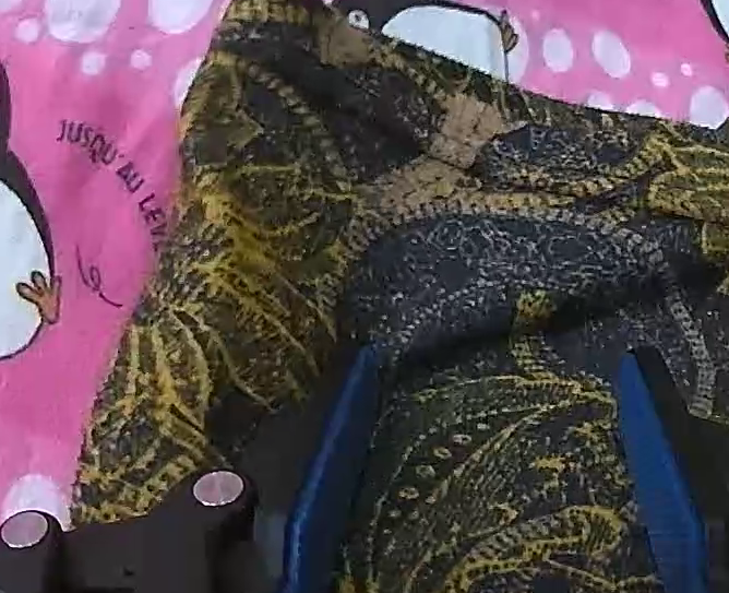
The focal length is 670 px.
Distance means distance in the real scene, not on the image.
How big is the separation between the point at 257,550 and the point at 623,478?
0.221ft

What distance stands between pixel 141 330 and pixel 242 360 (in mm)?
17

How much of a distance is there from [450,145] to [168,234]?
59mm

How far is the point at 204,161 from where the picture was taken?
0.12m

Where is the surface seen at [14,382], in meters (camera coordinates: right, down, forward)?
(-0.060, 0.016, 0.104)

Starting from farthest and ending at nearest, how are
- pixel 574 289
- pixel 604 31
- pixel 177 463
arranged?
pixel 604 31 → pixel 574 289 → pixel 177 463

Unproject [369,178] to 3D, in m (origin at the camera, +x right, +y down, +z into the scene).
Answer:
(0.001, -0.023, 0.129)

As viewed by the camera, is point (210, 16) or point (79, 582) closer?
point (79, 582)

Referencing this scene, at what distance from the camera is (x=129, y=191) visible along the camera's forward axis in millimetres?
126

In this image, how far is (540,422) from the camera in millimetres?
116

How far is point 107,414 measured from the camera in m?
0.10

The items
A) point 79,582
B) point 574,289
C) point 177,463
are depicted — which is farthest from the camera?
point 574,289

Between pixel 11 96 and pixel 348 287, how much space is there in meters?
0.08

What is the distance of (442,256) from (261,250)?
3.4 cm

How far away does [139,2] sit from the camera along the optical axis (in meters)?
0.14

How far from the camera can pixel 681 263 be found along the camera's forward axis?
0.437ft

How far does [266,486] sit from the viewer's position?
0.285 feet

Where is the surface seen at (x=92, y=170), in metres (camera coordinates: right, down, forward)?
(-0.054, -0.022, 0.124)

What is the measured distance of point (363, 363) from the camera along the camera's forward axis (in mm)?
111

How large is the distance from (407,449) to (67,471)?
0.06 m

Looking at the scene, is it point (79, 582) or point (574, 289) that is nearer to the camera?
point (79, 582)

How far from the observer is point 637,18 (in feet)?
0.58

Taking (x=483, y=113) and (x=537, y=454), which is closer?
(x=537, y=454)
